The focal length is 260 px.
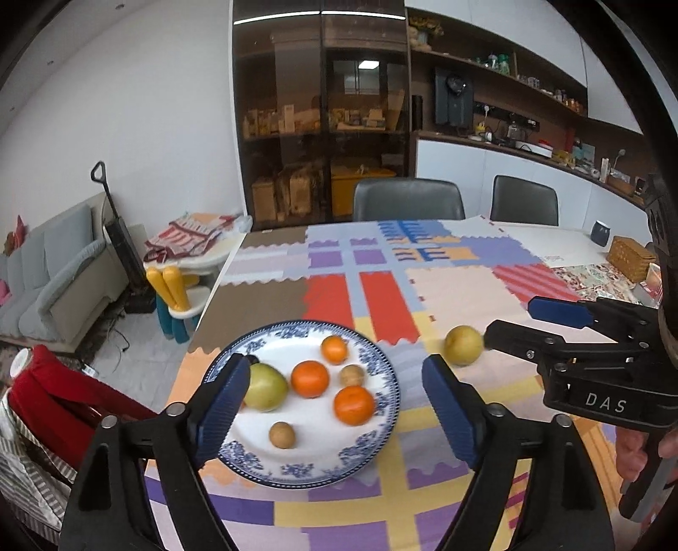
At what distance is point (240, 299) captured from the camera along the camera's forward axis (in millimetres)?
414

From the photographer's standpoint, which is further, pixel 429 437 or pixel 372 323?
pixel 372 323

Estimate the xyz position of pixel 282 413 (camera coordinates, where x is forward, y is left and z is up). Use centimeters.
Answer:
(24.2, 5.5, -12.9)

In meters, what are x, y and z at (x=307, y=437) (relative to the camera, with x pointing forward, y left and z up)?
(0.219, 0.028, -0.143)

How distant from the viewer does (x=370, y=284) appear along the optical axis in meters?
0.437

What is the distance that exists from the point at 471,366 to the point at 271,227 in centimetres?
122.9

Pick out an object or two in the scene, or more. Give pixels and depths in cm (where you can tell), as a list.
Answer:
- wicker basket (632,259)
- yellow pear (463,344): 26.5 cm
- dark cup (601,233)
- green apple (267,388): 22.6 cm
- colourful patchwork cloth (462,293): 40.7 cm
- blue-and-white plate (373,449): 19.8 cm

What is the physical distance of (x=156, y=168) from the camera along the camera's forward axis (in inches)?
49.44

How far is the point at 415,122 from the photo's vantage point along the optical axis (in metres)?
1.168

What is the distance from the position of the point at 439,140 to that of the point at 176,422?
1297mm

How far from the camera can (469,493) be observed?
1.71 inches

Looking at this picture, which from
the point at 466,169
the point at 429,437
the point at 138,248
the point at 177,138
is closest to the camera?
the point at 429,437

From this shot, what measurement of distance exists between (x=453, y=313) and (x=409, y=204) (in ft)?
1.497

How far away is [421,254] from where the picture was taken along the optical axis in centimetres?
52.2

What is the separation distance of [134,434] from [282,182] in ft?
4.498

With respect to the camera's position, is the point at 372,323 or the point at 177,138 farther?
the point at 177,138

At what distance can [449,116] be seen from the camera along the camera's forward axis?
47.56 inches

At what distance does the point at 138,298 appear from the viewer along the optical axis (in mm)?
1516
